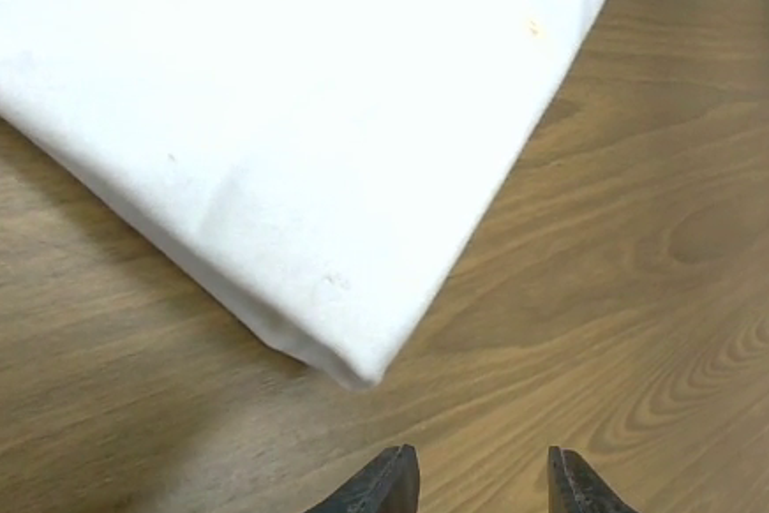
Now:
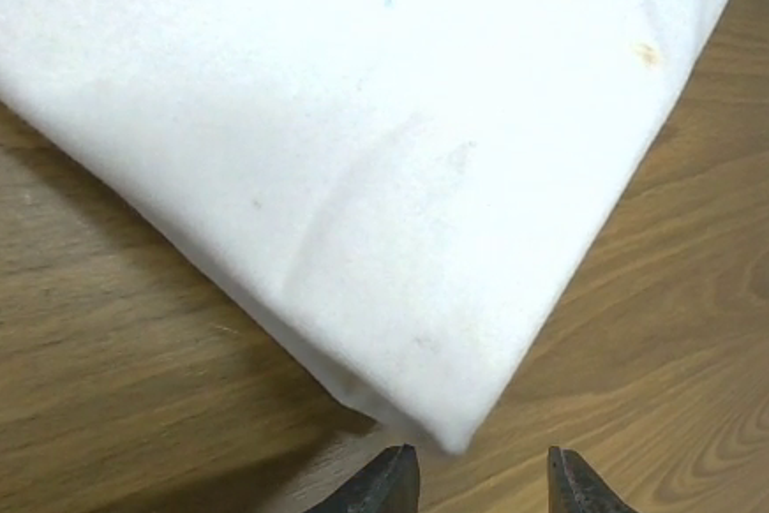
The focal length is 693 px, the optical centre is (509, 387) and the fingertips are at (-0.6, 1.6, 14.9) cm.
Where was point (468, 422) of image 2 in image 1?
[381, 351]
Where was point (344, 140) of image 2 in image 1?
[251, 105]
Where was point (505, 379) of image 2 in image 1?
[416, 316]
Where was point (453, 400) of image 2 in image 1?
[365, 330]
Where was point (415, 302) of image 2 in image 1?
[324, 244]
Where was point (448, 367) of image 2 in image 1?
[359, 302]
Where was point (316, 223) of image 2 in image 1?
[228, 174]
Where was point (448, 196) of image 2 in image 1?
[351, 154]
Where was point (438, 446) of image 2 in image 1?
[352, 372]
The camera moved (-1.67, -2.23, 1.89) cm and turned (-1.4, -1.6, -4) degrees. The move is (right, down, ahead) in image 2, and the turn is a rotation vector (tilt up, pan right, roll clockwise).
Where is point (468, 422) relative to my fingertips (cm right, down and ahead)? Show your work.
Match in image 1: (381, 351)
Lens distortion: small
With the camera's turn undone = (381, 351) rotated by (1.4, 1.6, 4) degrees = (404, 326)
Disparity in y = 326 - 422 = -96 px
Pixels from centre = 326 - 387 = -61 px
Depth = (focal length * move down - pixels from centre * move ahead) / disparity = (693 * (-2.23) - (-61) * 1.89) / (-96) = (-1545.39 - (-115.29)) / (-96) = -1430.1 / (-96) = 14.9 cm
Right of the camera = (x - centre x) * depth / focal length = (468 - 509) * 14.9 / 693 = -0.9 cm
Down from the camera = (y - centre y) * depth / focal length = (422 - 387) * 14.9 / 693 = 0.8 cm
From the fingertips = (right, down, depth) - fingertips = (-0.9, 0.8, 14.9) - (-0.6, 1.6, 14.9) = (-0.3, -0.8, 0.0) cm
Is that point where the fingertips would close? maybe
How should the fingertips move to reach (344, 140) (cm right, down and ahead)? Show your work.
Match in image 1: (251, 105)
Lens distortion: small
With the camera's turn undone = (251, 105) rotated by (1.4, 1.6, 4) degrees = (291, 71)
Disparity in y = 71 - 140 = -69 px
Pixels from centre = 71 - 387 = -316 px
Depth = (focal length * move down - pixels from centre * move ahead) / disparity = (693 * (-2.23) - (-316) * 1.89) / (-69) = (-1545.39 - (-597.24)) / (-69) = -948.15 / (-69) = 13.7 cm
Right of the camera = (x - centre x) * depth / focal length = (344 - 509) * 13.7 / 693 = -3.3 cm
Down from the camera = (y - centre y) * depth / focal length = (140 - 387) * 13.7 / 693 = -4.9 cm
From the fingertips = (right, down, depth) - fingertips = (-3.3, -4.9, 13.7) - (-0.6, 1.6, 14.9) = (-2.7, -6.5, -1.2) cm
Is that point where the fingertips would close? no
